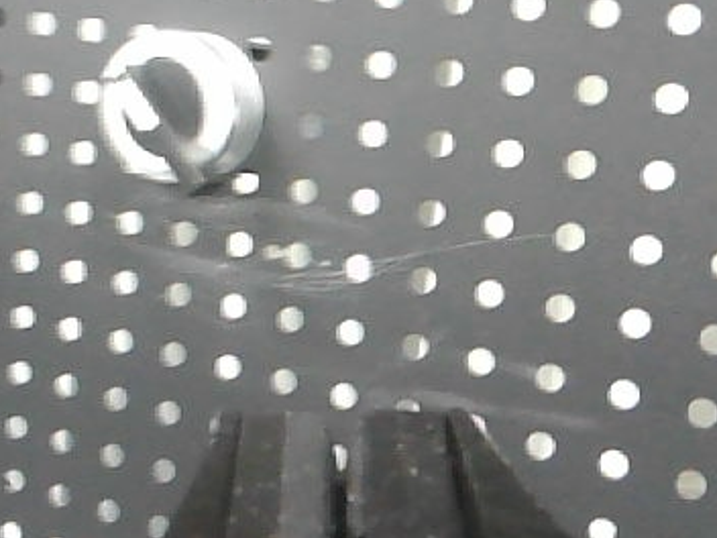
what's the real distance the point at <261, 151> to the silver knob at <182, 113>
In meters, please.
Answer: 0.027 m
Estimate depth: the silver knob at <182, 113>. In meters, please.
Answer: 0.233 m
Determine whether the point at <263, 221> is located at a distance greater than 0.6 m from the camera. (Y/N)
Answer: N
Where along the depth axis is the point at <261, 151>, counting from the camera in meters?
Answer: 0.253 m
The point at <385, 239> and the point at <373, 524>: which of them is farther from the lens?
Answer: The point at <385, 239>
